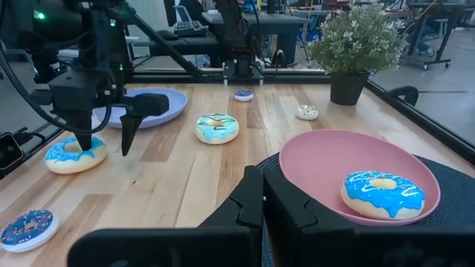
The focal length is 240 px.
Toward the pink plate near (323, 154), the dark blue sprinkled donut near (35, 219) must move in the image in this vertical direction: up.
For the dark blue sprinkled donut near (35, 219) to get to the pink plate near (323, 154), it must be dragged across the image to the right.
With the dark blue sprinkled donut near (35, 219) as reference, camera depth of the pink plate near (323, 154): farther.
